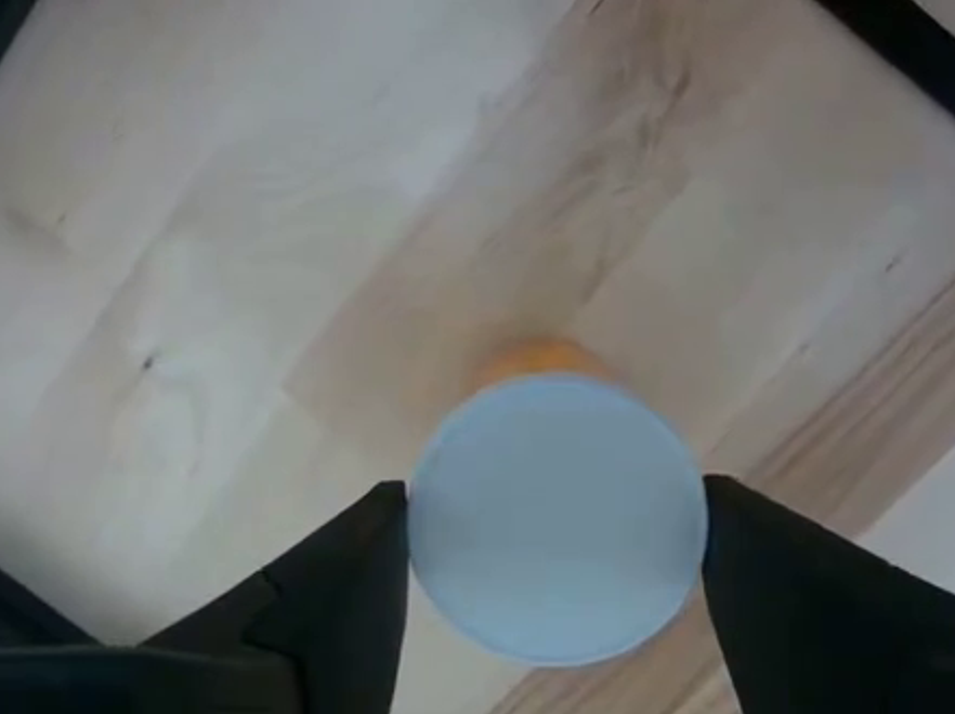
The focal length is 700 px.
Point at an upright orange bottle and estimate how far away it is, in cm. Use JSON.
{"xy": [557, 518], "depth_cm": 10.6}
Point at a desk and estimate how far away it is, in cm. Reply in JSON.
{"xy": [174, 278], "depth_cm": 16.8}
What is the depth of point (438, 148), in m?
0.158
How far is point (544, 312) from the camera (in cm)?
16.4
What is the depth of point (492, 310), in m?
0.164
